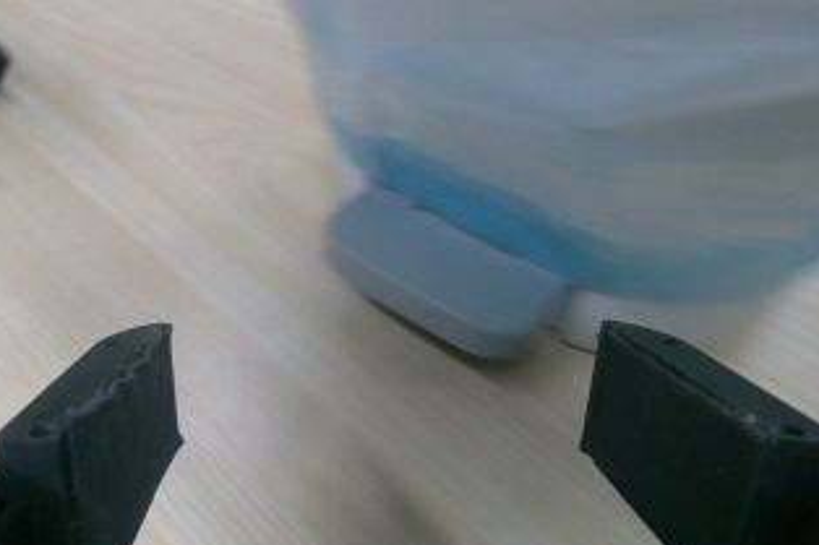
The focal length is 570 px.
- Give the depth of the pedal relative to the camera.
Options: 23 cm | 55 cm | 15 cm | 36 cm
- 15 cm
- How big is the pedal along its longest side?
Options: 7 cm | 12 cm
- 7 cm
